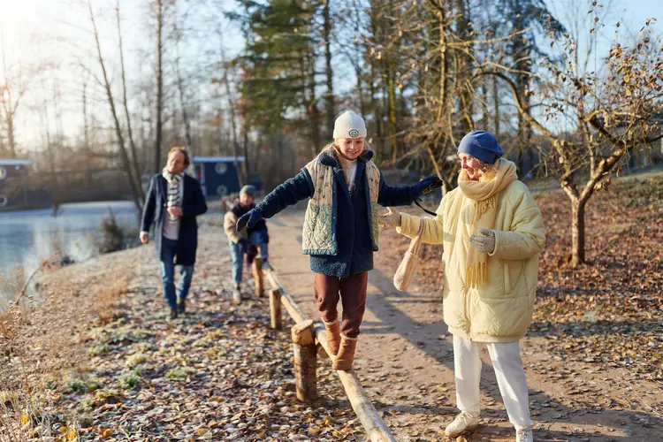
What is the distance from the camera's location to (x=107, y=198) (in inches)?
1703

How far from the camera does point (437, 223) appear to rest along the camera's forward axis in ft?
12.2

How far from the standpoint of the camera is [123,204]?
132 ft

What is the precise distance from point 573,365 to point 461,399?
1.83m

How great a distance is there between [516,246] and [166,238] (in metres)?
4.98

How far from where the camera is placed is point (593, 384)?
438 cm

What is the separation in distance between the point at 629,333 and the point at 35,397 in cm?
563

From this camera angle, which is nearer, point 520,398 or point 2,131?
point 520,398

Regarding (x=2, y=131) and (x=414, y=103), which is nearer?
(x=414, y=103)

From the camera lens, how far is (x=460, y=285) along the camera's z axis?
3.41m

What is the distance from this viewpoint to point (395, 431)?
3900mm

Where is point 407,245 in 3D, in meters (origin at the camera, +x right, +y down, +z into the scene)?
(1.80, 0.58, 12.56)

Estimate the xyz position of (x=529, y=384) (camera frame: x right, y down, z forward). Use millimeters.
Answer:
(1703, 1407, 4520)

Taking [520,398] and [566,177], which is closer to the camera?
[520,398]

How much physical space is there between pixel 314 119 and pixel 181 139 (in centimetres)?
2867

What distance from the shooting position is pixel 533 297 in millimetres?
3215

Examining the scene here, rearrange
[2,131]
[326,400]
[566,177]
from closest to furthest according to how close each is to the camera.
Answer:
[326,400]
[566,177]
[2,131]

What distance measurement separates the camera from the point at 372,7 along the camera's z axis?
9.49 metres

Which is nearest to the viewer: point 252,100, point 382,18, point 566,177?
point 566,177

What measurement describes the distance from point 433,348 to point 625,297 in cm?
247

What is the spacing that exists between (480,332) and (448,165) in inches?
368

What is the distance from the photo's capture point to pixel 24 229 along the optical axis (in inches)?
1016

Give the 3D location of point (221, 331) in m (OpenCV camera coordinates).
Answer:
(-1.43, 1.43, 6.86)
